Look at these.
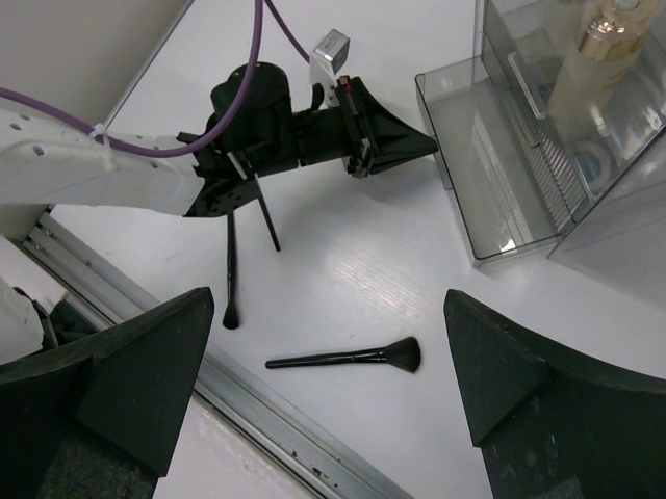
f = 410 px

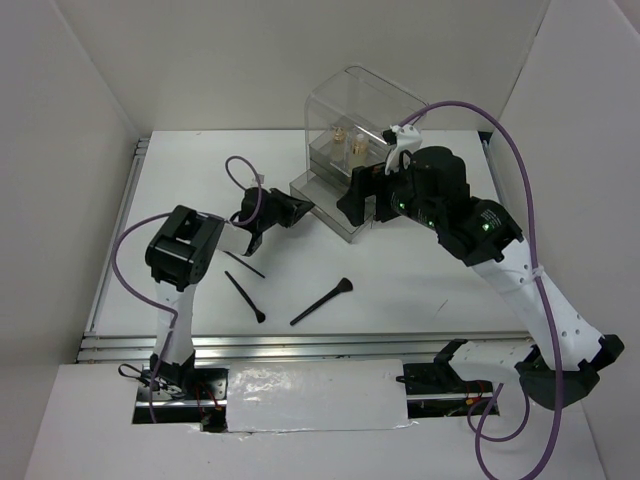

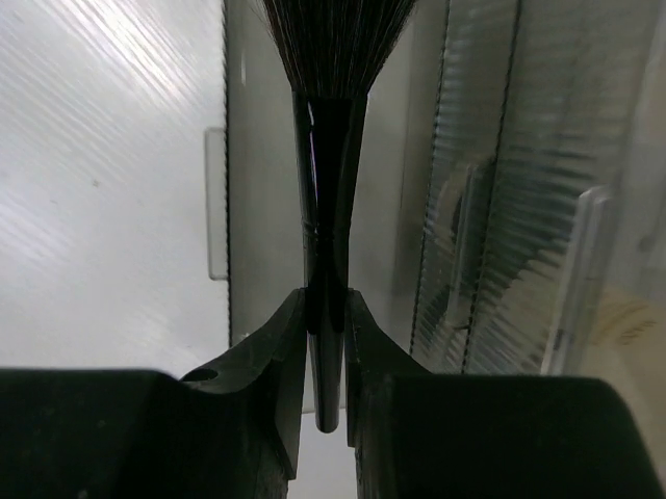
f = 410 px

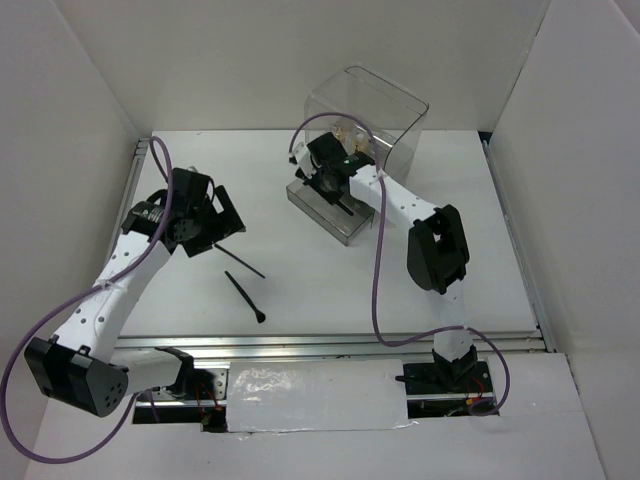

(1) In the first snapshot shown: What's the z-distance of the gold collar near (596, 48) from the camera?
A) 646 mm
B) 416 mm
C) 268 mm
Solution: C) 268 mm
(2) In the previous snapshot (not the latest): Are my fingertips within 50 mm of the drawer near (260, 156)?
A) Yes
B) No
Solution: B) No
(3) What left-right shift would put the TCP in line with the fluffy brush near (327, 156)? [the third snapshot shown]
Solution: Right by 2 mm
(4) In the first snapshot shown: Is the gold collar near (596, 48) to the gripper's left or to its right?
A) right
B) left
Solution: A) right
